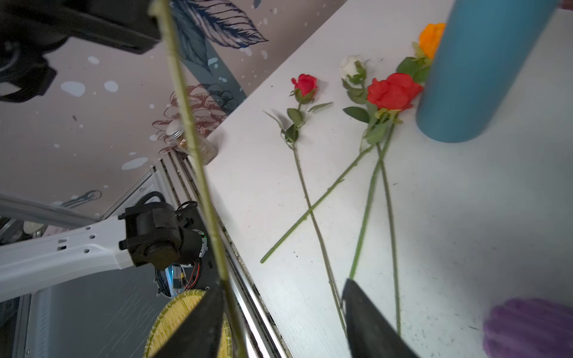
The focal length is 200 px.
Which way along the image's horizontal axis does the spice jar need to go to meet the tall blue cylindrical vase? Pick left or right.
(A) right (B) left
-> A
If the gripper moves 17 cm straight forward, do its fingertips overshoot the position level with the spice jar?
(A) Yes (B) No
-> B
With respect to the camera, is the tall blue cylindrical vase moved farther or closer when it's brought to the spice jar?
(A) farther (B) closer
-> A
